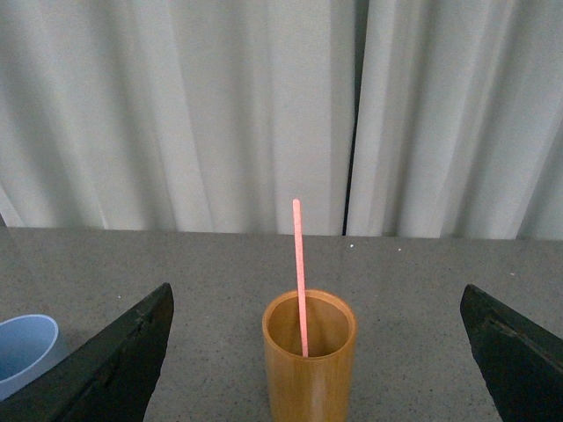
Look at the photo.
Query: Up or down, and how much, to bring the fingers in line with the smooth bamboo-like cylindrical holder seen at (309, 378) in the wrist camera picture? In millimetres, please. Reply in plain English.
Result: Roughly 178 millimetres down.
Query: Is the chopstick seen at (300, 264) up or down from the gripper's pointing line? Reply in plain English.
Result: The gripper should go down.
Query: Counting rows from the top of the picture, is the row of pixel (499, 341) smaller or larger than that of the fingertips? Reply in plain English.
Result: The row number is larger for pixel (499, 341).
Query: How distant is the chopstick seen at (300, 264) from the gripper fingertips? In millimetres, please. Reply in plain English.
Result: About 214 millimetres from the chopstick seen at (300, 264).
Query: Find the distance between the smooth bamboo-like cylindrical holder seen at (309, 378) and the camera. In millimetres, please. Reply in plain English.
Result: I'd say 274 millimetres.
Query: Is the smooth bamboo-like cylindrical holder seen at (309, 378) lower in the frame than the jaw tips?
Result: Yes.
